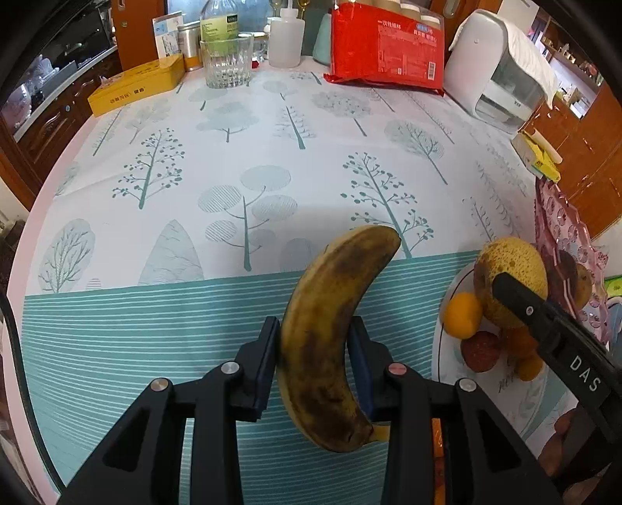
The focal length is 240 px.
Compare the depth of the surface at [348, 273] and the surface at [323, 213]; which is closer to the camera? Use a full sentence.
Of the surface at [348, 273] and the surface at [323, 213], the shallower in depth is the surface at [348, 273].
Compare the depth of the surface at [348, 114] and the surface at [321, 173]; which is closer to the camera? Use a full sentence.
Of the surface at [348, 114] and the surface at [321, 173], the shallower in depth is the surface at [321, 173].
Compare the depth of the surface at [194, 349] and the surface at [432, 303]; which is closer to the camera? Use a full sentence.
Of the surface at [194, 349] and the surface at [432, 303], the shallower in depth is the surface at [194, 349].
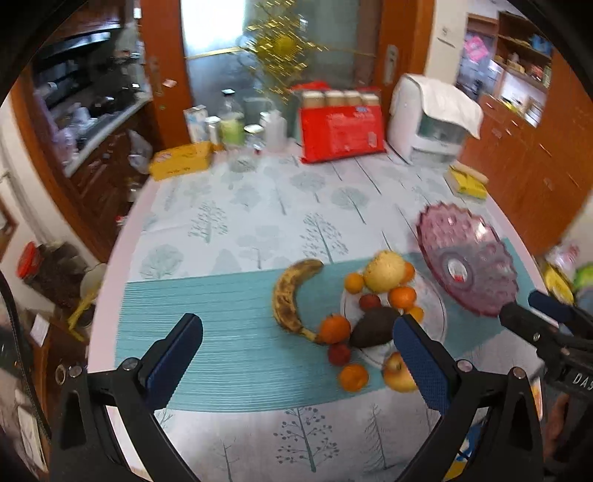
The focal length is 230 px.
Compare the depth of the surface at [277, 227] and the surface at [218, 308]; which is closer to the camera? Use a full sentence.
Of the surface at [277, 227] and the surface at [218, 308], the shallower in depth is the surface at [218, 308].
Compare the depth of the surface at [188, 207] and the surface at [132, 156]; which is closer to the camera? Use a full sentence.
Of the surface at [188, 207] and the surface at [132, 156], the shallower in depth is the surface at [188, 207].
Compare the depth of the surface at [311, 58] and the surface at [336, 270]; which is closer to the camera? Use a full sentence.
Of the surface at [311, 58] and the surface at [336, 270], the shallower in depth is the surface at [336, 270].
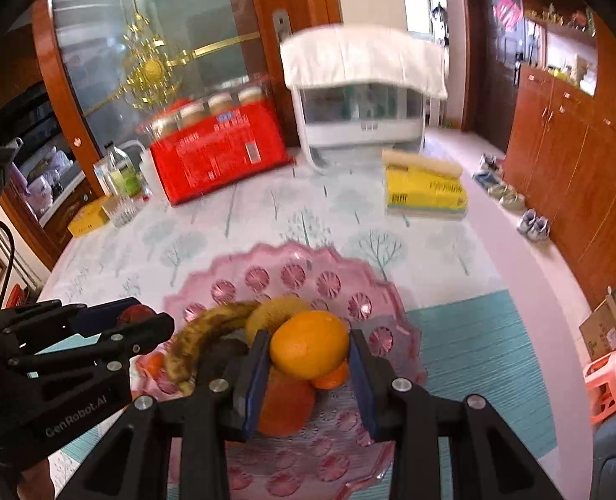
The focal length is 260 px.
Compare the depth of the surface at [276, 109] and the surface at [489, 310]; which is closer to the camera? Use a full sentence.
Of the surface at [276, 109] and the surface at [489, 310], the shallower in depth is the surface at [489, 310].
Compare the depth of the surface at [320, 399] and the surface at [475, 108]; which is closer to the camera? Use a full sentence.
Of the surface at [320, 399] and the surface at [475, 108], the shallower in depth is the surface at [320, 399].
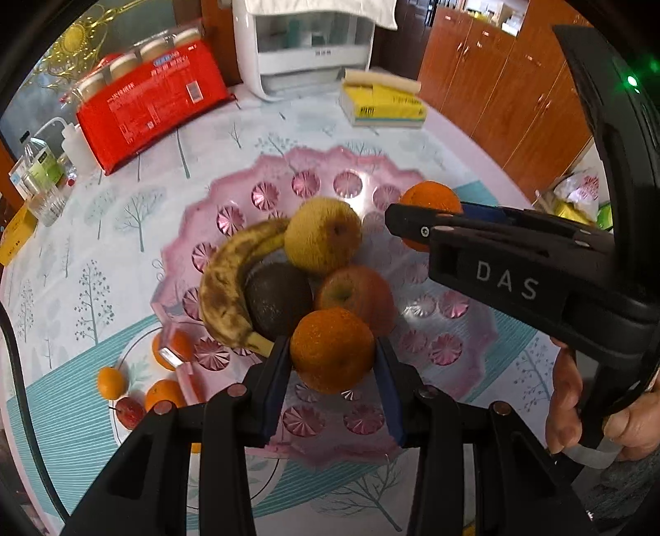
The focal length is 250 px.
Compare the depth of the surface at [472, 121] and the surface at [324, 488]; which is closer to the camera? Use a full sentence.
Of the surface at [472, 121] and the surface at [324, 488], the shallower in depth is the surface at [324, 488].
Compare the depth of the surface at [149, 353] and the surface at [275, 472]; which is closer to the camera? Use a full sentence.
Of the surface at [149, 353] and the surface at [275, 472], the shallower in depth is the surface at [275, 472].
